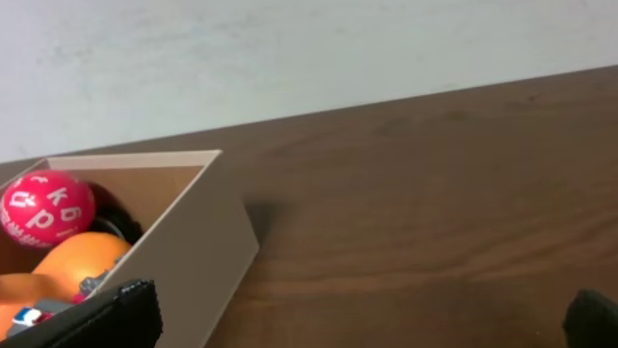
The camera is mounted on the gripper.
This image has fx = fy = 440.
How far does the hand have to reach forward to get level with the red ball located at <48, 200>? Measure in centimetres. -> 22.1 centimetres
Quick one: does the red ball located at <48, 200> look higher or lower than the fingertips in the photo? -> higher
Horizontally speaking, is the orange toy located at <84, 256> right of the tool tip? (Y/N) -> N
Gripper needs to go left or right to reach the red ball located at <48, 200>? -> left
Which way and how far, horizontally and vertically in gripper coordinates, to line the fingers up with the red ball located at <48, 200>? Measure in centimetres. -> 24.5 centimetres left, 9.8 centimetres down
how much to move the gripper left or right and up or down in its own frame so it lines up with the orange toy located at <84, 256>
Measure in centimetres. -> 20.7 centimetres left, 12.9 centimetres down
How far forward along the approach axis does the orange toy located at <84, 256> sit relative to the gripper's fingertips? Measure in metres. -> 0.191 metres
